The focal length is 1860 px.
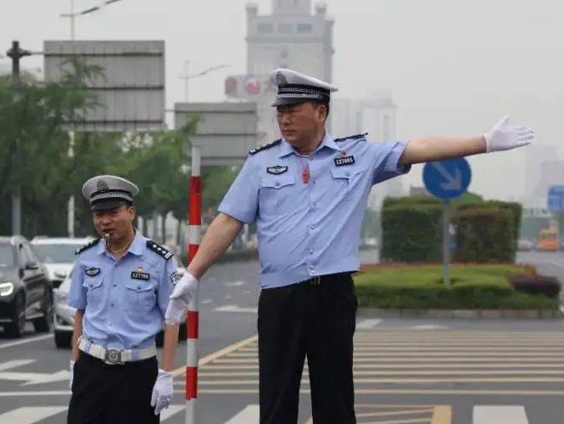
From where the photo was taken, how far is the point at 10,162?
5279 centimetres

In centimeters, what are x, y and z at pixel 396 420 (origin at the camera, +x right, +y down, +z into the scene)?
(94, 171, 1533)

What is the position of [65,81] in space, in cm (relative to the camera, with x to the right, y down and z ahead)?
(-597, -360, 5121)

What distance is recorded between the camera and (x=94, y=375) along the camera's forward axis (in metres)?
7.85

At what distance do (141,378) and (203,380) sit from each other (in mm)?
12311

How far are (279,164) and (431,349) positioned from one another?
1876 cm

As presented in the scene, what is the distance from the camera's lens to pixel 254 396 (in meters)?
17.6

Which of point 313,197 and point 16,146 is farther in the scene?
point 16,146

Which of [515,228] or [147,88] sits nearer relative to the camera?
[147,88]

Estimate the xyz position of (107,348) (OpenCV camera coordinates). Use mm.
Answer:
(-740, 579, 7857)

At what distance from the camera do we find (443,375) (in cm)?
2045

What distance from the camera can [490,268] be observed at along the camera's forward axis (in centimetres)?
5151

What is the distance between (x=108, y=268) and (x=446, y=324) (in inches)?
1054

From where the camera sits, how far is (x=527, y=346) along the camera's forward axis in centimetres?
2658

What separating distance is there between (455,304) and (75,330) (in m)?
30.4

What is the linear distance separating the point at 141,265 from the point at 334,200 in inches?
44.3

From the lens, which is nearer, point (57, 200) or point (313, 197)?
point (313, 197)

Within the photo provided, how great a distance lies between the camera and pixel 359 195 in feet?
23.9

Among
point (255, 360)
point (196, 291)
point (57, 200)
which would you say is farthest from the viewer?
point (57, 200)

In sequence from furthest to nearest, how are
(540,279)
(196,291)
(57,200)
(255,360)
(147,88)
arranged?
(57,200)
(147,88)
(540,279)
(255,360)
(196,291)

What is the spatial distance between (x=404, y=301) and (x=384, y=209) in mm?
27618

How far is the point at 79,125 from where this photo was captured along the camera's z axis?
52.5 meters

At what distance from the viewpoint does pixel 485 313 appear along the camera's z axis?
37.3 m
